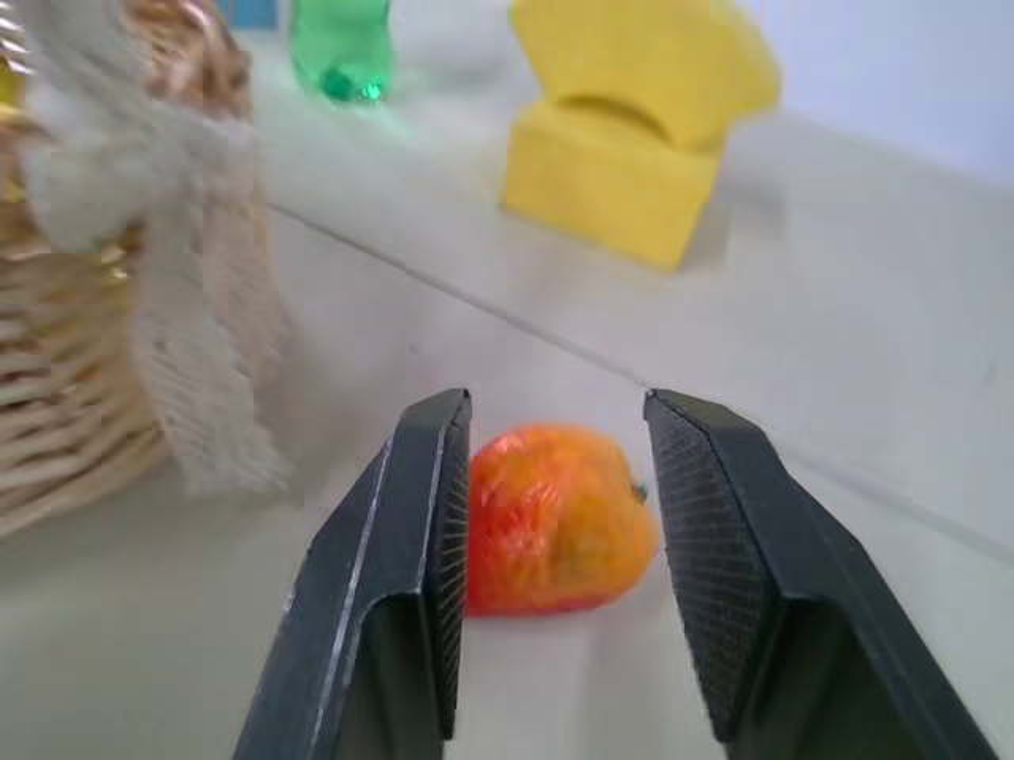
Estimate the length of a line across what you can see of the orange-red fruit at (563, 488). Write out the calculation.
True size ≈ 4.8 cm
Opposite edges: (563, 423), (563, 611)
Size in pixels = 611 - 423 = 188 px
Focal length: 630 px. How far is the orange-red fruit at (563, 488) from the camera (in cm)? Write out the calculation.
Depth = focal length * true size / size in pixels = 630 * 4.8 / 188 = 16.1 cm
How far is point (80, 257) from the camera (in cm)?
11.6
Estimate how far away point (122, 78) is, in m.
0.105
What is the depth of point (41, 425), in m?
0.134
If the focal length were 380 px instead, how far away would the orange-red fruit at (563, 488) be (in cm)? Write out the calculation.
Depth = focal length * true size / size in pixels = 380 * 4.8 / 188 = 9.7 cm
